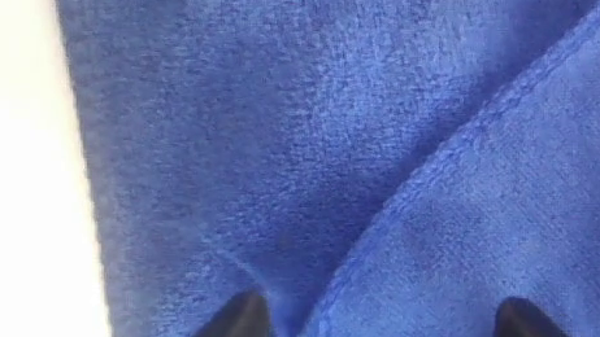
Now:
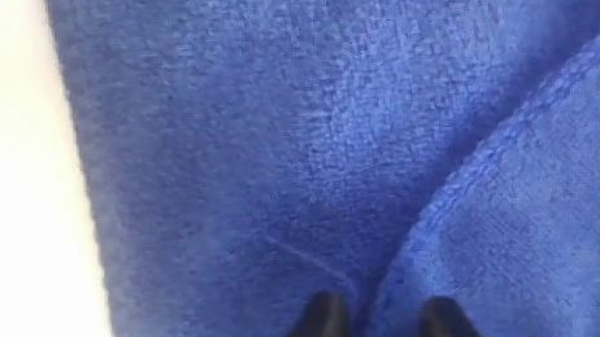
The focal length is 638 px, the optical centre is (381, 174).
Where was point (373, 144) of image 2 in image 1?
[348, 141]
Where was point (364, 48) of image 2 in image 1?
[342, 56]
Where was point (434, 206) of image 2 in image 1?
[399, 197]
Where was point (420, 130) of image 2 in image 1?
[389, 130]
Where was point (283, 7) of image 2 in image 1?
[271, 16]
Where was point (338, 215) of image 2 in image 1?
[314, 203]
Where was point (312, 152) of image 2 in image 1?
[293, 146]
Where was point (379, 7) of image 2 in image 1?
[357, 20]
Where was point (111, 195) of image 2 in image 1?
[109, 178]
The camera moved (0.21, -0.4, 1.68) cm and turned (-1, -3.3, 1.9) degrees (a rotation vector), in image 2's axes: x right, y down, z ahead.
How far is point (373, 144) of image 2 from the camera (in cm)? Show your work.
Same point in image 1: (348, 141)
Lens distortion: small
Without the rotation = (348, 141) rotated by (1, 3.3, -1.9) degrees = (383, 130)
Parallax in y = 130 - 144 = -14 px
Pixels from centre = 130 - 174 = -44 px
Depth = (focal length * move down - pixels from centre * move ahead) / parallax = (638 * (-0.4) - (-44) * 1.68) / (-14) = (-255.2 - (-73.92)) / (-14) = -181.28 / (-14) = 12.9 cm
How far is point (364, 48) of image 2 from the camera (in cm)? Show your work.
Same point in image 1: (342, 56)
Lens distortion: small
Without the rotation = (342, 56) rotated by (1, 3.3, -1.9) degrees = (375, 45)
Parallax in x = 375 - 364 = 11 px
Pixels from centre = 375 - 381 = -6 px
Depth = (focal length * move right - pixels from centre * move ahead) / parallax = (638 * 0.21 - (-6) * 1.68) / 11 = (133.98 - (-10.08)) / 11 = 144.06 / 11 = 13.1 cm
